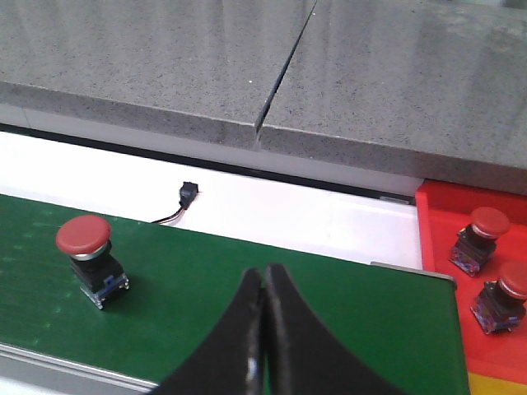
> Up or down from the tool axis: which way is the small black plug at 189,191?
It's down in the gripper's frame.
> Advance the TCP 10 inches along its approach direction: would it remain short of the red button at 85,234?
No.
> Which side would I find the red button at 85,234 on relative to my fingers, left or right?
Left, I think.
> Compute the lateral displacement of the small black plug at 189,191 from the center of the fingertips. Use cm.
Something like 9.9 centimetres left.
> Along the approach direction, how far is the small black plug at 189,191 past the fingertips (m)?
Approx. 0.398 metres.
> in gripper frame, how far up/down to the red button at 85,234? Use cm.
It's 6.5 centimetres down in the gripper's frame.
